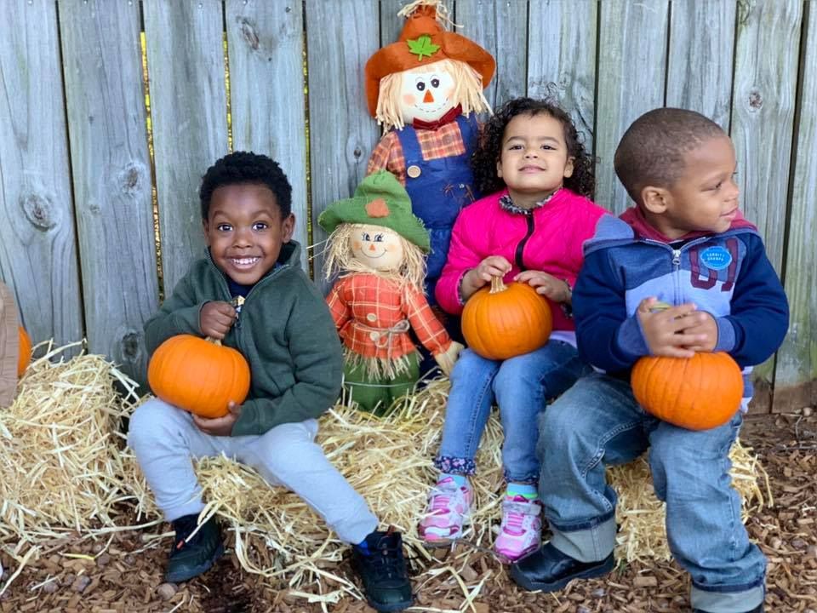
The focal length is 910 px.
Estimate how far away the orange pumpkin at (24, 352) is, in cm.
376.6
